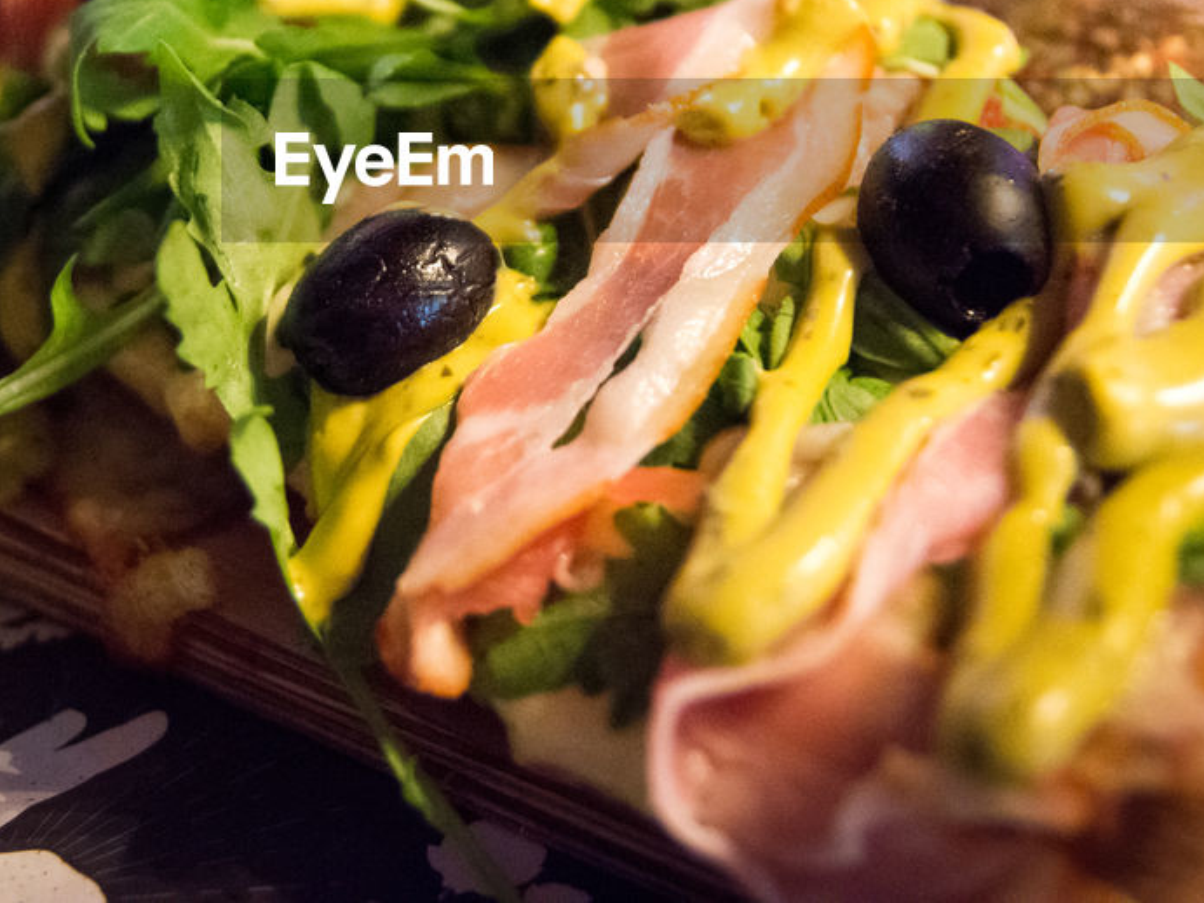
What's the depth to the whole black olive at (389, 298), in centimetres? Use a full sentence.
Along the camera's viewing axis, the whole black olive at (389, 298) is 22.1 cm out.
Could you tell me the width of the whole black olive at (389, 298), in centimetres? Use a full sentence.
Measured across, the whole black olive at (389, 298) comes to 1.6 cm.
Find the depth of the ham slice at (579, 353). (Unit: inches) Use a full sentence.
Measured from the camera, the ham slice at (579, 353) is 8.8 in away.
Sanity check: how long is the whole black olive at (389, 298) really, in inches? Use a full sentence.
The maximum extent of the whole black olive at (389, 298) is roughly 0.9 in.
